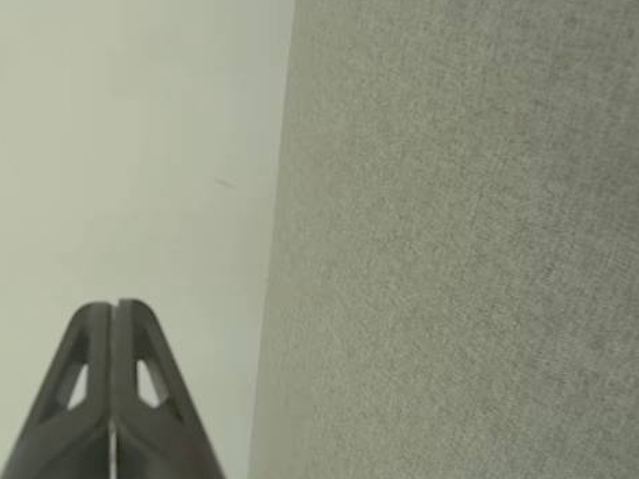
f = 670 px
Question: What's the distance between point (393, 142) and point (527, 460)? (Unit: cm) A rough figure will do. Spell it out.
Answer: fourteen centimetres

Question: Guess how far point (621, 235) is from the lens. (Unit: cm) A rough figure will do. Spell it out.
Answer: nineteen centimetres

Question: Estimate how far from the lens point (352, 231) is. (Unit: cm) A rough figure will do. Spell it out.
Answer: thirty-three centimetres

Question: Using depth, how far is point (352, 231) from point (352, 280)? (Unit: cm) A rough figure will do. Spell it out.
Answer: two centimetres

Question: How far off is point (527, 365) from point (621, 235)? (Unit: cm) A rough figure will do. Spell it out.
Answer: five centimetres

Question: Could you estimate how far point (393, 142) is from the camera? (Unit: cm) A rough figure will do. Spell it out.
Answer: thirty centimetres

